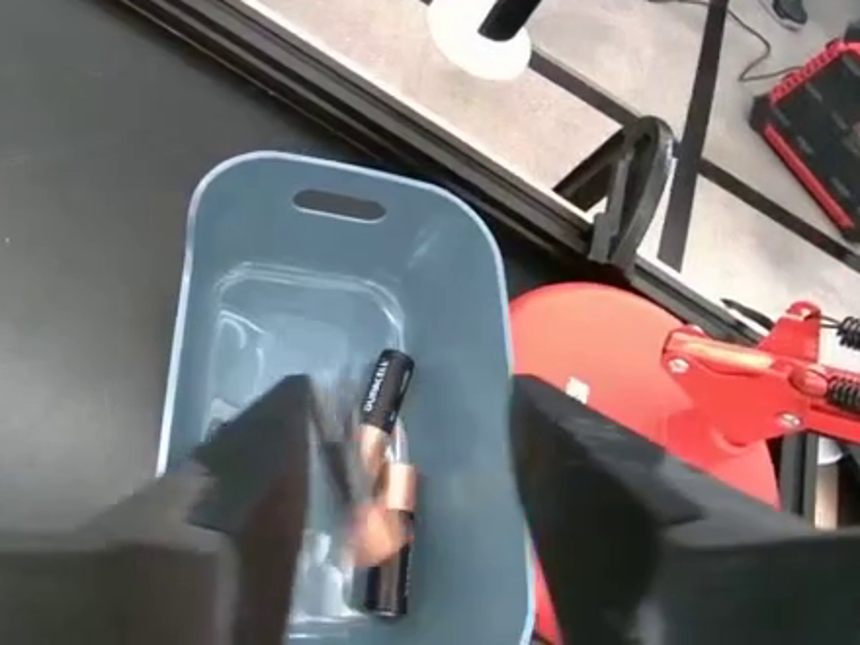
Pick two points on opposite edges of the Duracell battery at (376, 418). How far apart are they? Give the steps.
Physical size ≈ 4.3 cm
Edges: (362, 459), (399, 352)
Size in pixels = √((399 − 362)² + (459 − 352)²) = 113 px
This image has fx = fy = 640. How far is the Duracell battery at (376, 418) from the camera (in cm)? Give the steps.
Distance = focal length × physical size ÷ size in pixels = 640 × 4.3 ÷ 113 = 24.4 cm
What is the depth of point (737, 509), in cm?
6.3
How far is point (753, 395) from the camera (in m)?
0.212
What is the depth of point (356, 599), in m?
0.215
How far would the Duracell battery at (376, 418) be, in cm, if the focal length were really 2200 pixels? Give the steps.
Distance = focal length × physical size ÷ size in pixels = 2200 × 4.3 ÷ 113 = 83.7 cm
